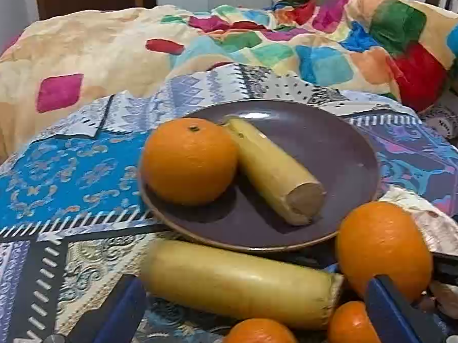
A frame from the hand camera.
- narrower than 1 inch, the big orange near (188, 156)?
- No
- How do the big orange near (188, 156) and the dark purple plate compare, which is closer to the camera?
- It's the big orange.
- I'd like the distance from the camera to the patterned bedspread near (4, 269). (Unit: inches) A rough figure will do.
- Around 7 inches.
